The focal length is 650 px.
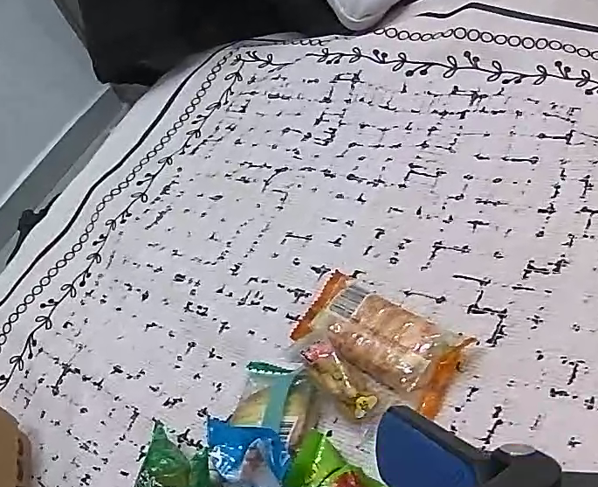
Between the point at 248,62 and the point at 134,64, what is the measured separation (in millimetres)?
149

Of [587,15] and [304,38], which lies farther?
[304,38]

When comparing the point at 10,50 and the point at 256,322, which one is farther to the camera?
the point at 10,50

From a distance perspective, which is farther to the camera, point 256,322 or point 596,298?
point 256,322

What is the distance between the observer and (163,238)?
0.508 metres

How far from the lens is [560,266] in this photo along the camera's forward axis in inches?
13.73

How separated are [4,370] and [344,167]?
0.314 m

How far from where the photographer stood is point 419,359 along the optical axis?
325 millimetres

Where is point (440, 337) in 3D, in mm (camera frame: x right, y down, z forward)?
(74, 47, 329)

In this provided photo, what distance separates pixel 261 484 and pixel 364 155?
0.262 m

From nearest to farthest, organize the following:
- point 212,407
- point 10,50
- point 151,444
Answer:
point 151,444 < point 212,407 < point 10,50

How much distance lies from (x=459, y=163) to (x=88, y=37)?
17.90 inches

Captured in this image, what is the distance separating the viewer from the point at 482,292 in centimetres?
36.4

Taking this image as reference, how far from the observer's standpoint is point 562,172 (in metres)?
0.393

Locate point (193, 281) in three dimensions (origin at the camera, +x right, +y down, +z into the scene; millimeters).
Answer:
(-75, 27, 460)

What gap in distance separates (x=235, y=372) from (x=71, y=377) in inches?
5.33

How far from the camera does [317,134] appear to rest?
522mm

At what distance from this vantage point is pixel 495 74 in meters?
0.479

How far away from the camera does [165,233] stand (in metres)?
0.511

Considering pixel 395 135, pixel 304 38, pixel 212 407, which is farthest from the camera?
pixel 304 38

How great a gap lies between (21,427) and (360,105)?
365mm

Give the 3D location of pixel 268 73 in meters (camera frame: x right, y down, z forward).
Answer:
(-0.026, -0.160, 0.607)

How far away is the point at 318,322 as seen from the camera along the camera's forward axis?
37.1 centimetres
